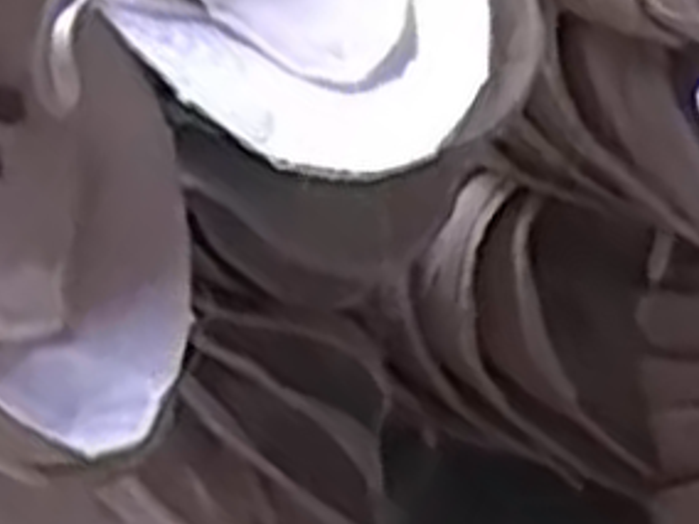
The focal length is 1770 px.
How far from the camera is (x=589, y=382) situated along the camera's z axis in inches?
35.17

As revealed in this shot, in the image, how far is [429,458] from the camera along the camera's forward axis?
948 mm

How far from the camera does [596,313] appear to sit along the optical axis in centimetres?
89.8

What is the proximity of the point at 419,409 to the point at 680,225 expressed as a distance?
0.20 metres

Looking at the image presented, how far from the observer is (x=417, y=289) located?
89.8 cm

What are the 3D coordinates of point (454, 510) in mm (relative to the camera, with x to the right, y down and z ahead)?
(56, 133, 951)

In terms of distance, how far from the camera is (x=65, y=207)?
68.5 centimetres

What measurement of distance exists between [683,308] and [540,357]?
3.95 inches

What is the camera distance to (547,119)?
834mm

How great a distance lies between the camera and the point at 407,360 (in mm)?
921

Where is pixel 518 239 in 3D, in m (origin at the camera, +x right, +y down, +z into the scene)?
(0.086, -0.011, 0.897)

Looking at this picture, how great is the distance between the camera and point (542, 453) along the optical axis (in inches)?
34.86

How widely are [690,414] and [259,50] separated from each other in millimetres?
292

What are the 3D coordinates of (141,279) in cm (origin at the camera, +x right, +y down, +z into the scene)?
(-7.9, 0.6, 67.9)

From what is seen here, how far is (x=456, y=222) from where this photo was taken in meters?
0.89
